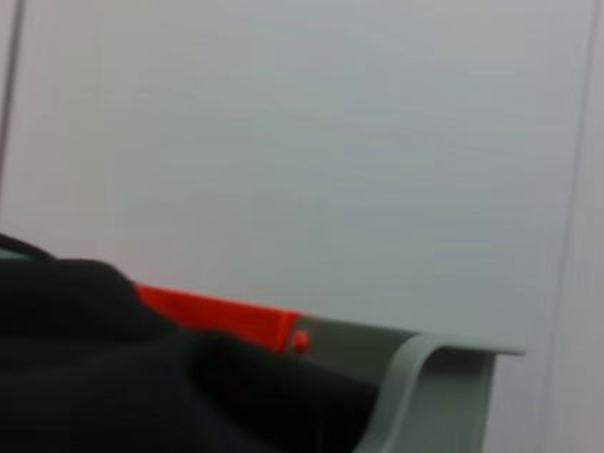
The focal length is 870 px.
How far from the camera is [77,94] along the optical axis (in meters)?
0.426

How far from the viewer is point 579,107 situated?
609 millimetres

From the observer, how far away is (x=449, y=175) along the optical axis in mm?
552

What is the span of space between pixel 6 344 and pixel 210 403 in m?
0.045

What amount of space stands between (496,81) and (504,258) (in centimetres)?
11.4

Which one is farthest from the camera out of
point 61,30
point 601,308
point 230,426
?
point 601,308

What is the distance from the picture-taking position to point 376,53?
521 millimetres

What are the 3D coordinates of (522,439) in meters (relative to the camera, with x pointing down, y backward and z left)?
(0.142, -0.588, -0.146)

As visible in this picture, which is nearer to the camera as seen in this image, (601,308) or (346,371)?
(346,371)

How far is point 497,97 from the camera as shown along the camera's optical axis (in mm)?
572

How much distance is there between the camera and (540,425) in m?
0.596

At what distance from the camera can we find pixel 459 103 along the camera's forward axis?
555 mm

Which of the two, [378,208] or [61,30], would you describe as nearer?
[61,30]

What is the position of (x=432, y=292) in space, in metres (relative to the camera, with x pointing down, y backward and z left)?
(0.041, -0.545, -0.081)

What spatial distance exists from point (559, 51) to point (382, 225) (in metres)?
0.183

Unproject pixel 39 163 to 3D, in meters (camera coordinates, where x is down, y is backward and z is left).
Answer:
(-0.031, -0.416, 0.127)

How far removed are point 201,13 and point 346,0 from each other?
0.308 ft

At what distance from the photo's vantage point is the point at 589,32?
61.3 cm

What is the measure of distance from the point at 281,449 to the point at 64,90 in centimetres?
27.4

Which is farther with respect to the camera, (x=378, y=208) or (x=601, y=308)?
(x=601, y=308)

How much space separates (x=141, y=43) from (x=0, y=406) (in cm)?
31.9

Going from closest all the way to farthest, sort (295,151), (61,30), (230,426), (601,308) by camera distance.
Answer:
(230,426) → (61,30) → (295,151) → (601,308)

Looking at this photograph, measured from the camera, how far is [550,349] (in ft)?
1.968
